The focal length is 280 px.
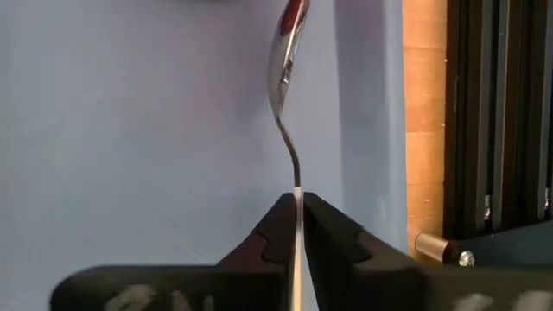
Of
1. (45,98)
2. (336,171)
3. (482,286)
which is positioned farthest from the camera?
(336,171)

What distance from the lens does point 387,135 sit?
0.471 ft

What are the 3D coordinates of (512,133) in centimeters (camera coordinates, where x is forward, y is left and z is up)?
(15.9, -13.5, 1.3)

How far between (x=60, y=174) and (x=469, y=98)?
19.8 cm

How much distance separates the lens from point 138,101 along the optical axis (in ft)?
0.360

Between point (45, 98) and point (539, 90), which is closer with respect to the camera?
point (45, 98)

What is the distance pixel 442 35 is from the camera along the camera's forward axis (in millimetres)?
162

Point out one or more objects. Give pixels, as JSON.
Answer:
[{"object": "spoon", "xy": [288, 47]}]

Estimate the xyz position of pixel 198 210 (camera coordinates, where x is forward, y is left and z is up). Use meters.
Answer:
(0.119, 0.033, -0.023)

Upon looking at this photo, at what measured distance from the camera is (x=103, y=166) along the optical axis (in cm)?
10.6

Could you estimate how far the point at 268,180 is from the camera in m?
0.129

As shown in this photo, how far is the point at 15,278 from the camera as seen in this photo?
0.322 feet

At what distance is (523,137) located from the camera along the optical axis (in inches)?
6.29

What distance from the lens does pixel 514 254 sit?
0.154 m

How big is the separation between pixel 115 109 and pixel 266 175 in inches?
2.63

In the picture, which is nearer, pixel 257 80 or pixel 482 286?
pixel 482 286

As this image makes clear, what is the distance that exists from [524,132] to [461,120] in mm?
36

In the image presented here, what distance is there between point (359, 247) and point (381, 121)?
0.306 ft
